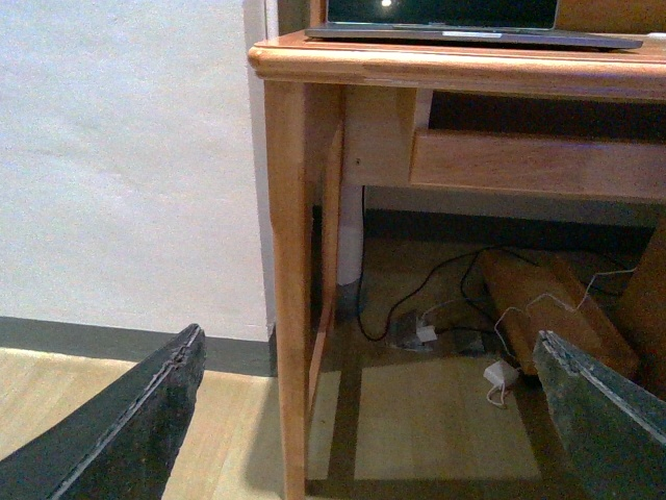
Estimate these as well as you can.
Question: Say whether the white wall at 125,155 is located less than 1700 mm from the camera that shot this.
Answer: yes

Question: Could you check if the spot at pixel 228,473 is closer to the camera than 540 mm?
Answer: no

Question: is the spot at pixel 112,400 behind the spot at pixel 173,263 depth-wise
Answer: no

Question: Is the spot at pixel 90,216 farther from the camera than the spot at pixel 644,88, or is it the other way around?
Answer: the spot at pixel 90,216

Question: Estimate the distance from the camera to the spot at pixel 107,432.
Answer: approx. 66 mm

